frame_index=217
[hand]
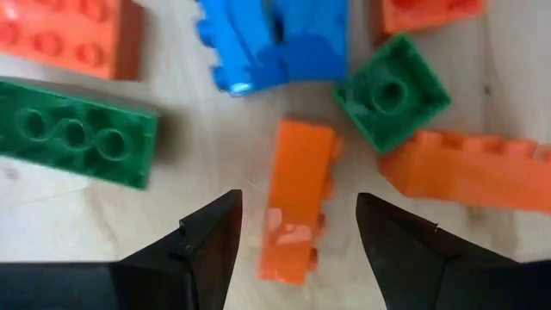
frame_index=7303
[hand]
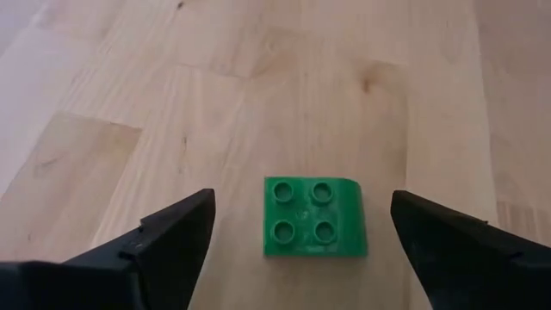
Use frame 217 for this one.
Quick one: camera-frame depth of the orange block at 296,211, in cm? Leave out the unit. 10.3
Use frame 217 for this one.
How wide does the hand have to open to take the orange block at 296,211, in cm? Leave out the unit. 1.9
